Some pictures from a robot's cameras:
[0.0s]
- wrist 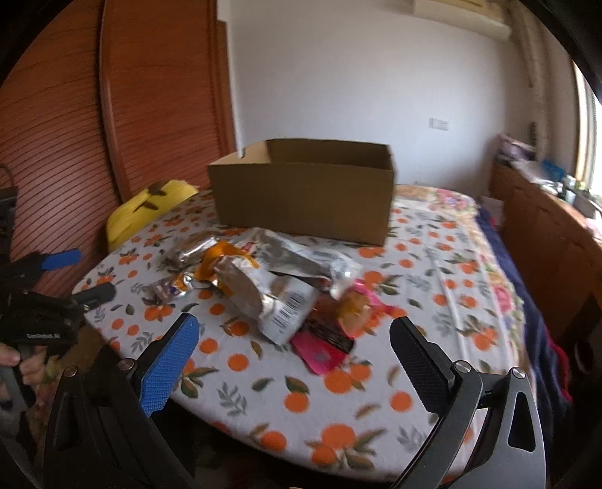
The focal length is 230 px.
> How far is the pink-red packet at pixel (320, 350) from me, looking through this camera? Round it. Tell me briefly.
About 0.21 meters from the camera.
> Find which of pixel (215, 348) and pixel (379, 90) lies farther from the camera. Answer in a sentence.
Pixel (379, 90), it's more distant.
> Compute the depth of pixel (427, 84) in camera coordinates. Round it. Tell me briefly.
1.32 meters or so.
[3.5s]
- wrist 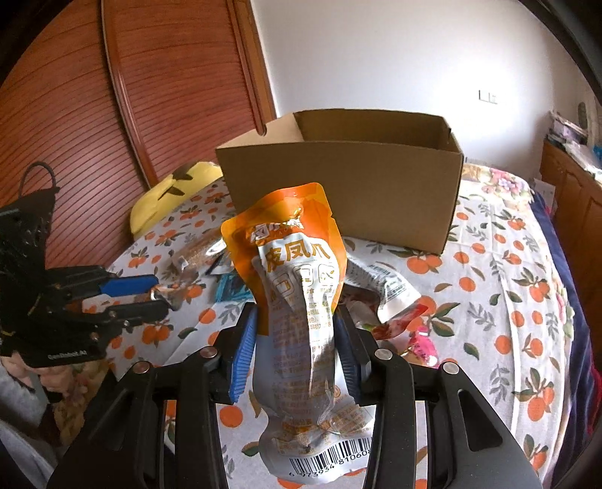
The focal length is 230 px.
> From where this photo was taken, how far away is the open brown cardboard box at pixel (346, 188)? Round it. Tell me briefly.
About 0.24 meters.
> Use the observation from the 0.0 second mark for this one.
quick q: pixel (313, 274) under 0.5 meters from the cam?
Yes
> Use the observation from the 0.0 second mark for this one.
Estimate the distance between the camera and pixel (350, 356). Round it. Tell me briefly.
0.20 meters, roughly.
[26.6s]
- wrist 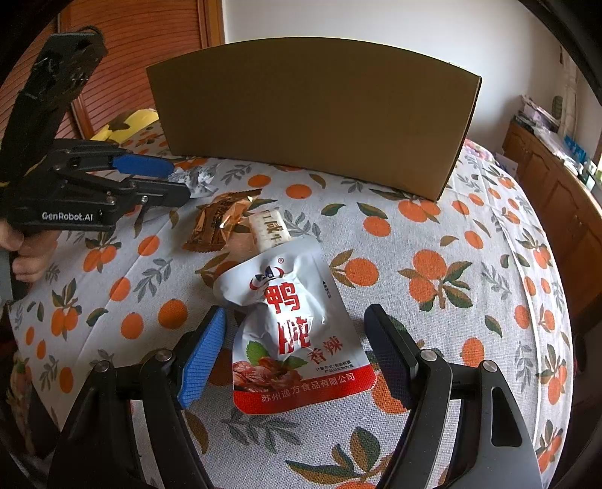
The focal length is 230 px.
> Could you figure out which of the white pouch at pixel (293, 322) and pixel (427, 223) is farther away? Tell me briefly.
Probably pixel (427, 223).
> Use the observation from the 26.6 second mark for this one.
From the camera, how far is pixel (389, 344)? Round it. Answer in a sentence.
Its depth is about 0.08 meters.
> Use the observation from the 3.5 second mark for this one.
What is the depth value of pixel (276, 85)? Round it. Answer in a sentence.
The depth is 1.81 meters.
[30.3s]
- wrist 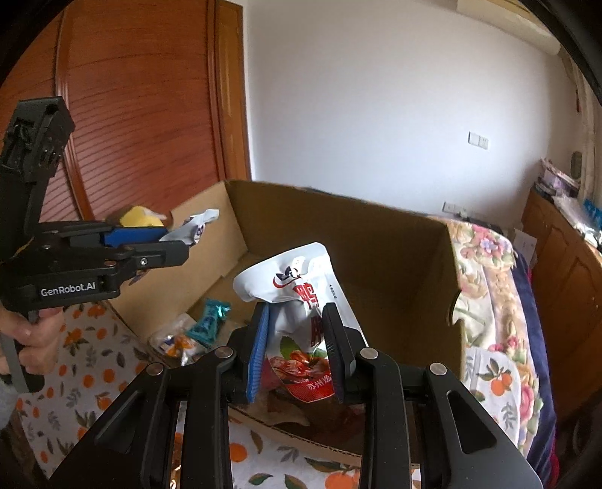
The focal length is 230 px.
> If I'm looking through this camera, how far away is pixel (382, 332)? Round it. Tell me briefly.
Approximately 0.25 meters.
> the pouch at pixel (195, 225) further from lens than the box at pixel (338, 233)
No
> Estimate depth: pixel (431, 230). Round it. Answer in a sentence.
Pixel (431, 230) sits about 0.22 meters away.
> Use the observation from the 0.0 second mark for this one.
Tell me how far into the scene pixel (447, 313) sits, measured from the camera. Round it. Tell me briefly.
Around 0.23 meters.
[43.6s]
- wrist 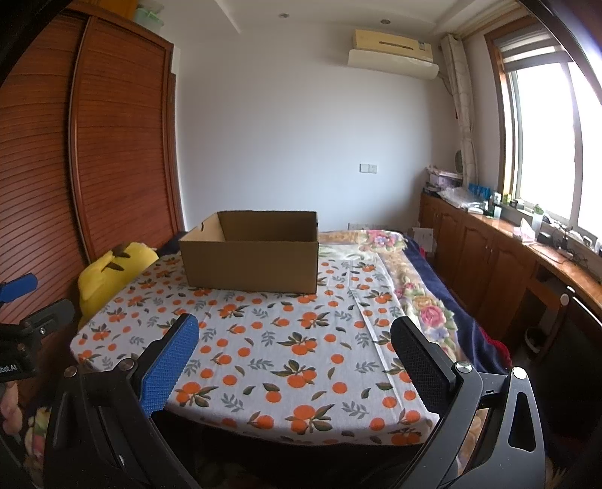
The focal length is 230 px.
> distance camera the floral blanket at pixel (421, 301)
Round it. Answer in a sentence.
I'd say 0.84 meters.
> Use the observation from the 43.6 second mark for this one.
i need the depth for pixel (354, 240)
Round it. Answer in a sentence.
The camera is 1.44 meters from pixel (354, 240).
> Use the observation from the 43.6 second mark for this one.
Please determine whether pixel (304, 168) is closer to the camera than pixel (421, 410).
No
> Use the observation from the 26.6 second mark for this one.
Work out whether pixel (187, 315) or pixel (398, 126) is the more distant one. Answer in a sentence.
That's pixel (398, 126).
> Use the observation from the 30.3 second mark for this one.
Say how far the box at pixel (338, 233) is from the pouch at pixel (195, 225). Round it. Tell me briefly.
Best guess: 0.18 meters.
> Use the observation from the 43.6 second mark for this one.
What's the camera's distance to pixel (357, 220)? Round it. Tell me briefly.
2.26 meters, roughly.
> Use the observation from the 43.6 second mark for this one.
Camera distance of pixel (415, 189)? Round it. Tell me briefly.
2.07 meters, roughly.
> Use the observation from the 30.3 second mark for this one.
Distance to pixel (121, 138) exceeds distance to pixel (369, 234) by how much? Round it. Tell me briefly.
Just about 0.29 meters.
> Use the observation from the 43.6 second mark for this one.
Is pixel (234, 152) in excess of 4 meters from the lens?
No
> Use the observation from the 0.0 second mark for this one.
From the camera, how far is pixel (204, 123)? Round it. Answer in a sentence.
I'd estimate 1.03 meters.
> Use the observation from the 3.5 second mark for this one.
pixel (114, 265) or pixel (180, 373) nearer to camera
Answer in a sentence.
I'd say pixel (180, 373).
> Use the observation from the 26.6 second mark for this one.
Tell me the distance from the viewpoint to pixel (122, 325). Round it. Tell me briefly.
Depth: 0.11 meters.
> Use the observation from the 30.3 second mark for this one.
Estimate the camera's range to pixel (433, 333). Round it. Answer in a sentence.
I'd say 0.16 meters.
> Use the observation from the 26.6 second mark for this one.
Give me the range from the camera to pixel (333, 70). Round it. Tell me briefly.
Around 0.13 meters.
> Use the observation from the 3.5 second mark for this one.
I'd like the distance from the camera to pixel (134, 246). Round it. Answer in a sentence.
That's 0.37 meters.
